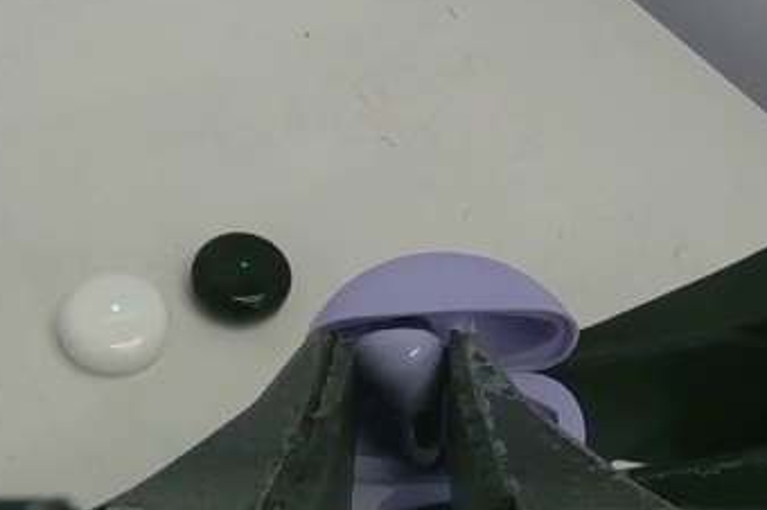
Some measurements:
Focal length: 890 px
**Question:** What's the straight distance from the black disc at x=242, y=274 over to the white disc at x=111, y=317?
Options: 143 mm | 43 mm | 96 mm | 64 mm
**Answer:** 64 mm

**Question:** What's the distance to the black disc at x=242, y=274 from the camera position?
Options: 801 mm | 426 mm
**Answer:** 426 mm

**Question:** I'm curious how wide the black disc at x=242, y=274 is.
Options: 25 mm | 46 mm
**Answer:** 46 mm

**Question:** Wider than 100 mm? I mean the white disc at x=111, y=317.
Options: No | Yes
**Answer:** No

